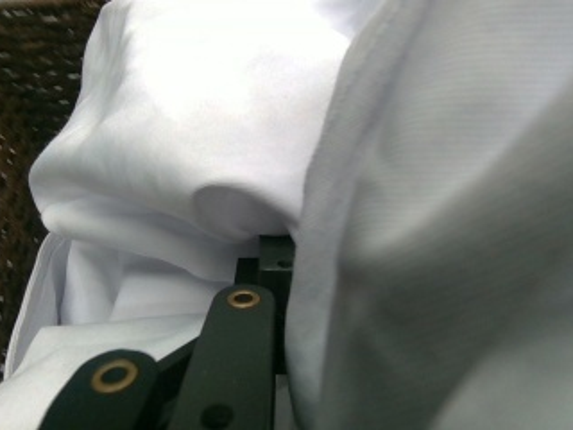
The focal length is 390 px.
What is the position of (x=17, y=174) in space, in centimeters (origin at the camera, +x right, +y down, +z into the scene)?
(-15.8, -2.4, 21.9)

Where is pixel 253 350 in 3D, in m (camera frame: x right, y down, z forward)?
(-0.005, 0.021, 0.061)

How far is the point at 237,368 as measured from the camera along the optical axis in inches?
2.24

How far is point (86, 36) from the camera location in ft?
0.80

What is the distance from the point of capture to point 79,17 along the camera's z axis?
235mm

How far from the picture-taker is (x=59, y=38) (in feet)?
0.78

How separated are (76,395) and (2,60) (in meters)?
0.26

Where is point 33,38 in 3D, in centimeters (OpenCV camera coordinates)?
(-15.6, -10.9, 23.1)

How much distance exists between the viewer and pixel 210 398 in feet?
0.17

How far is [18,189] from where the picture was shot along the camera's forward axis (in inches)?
8.52

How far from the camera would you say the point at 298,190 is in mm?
91

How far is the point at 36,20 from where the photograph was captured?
0.23m

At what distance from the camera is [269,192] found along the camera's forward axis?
0.09m

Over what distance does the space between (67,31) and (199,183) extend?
0.719 feet
